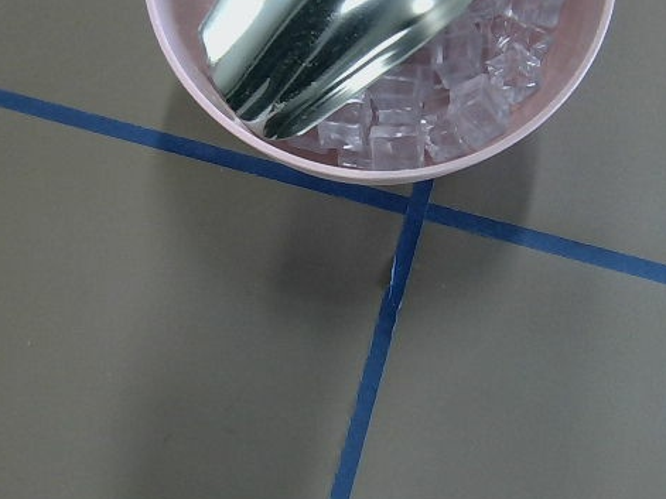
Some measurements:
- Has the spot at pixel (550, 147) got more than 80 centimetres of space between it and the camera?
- no
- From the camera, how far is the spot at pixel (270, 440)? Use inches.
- 13.4 inches
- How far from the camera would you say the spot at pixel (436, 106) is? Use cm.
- 31.5 centimetres
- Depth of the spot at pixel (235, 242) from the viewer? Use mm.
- 357 millimetres
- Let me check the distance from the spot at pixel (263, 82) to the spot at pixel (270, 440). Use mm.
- 181 millimetres
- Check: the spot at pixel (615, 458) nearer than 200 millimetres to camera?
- no
